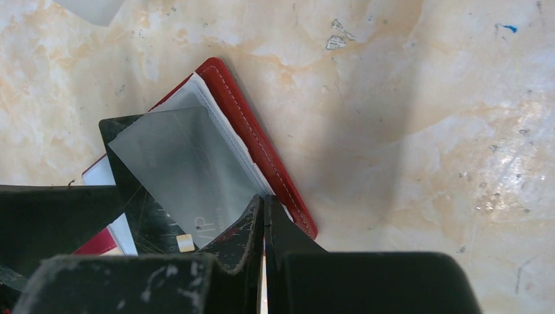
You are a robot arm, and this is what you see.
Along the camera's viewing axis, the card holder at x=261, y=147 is fifteen centimetres out.
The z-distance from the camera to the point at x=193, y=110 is fifteen centimetres.
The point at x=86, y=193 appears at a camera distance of fifteen centimetres.
